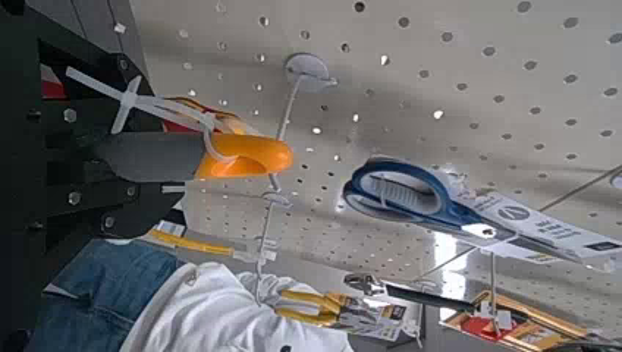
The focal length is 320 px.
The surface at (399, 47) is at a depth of twenty-one centimetres.
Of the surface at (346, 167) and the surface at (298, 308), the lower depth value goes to the surface at (346, 167).
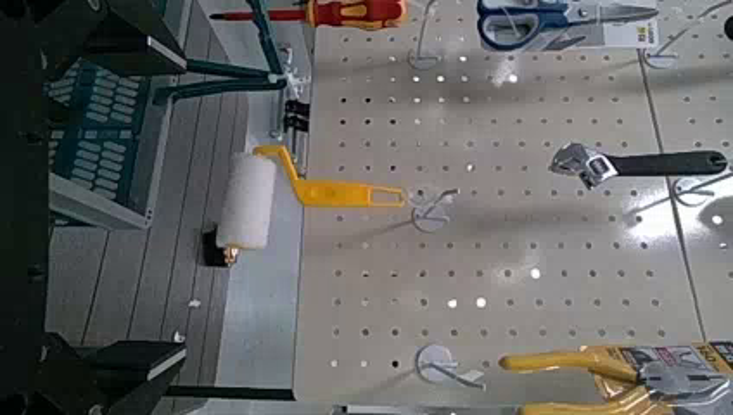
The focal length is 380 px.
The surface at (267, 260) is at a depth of one hundred ninety-two centimetres.
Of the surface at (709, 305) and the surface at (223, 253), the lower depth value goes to the surface at (709, 305).
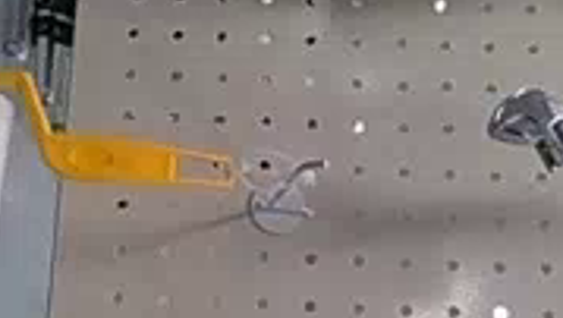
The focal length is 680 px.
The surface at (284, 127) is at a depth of forty-four centimetres.
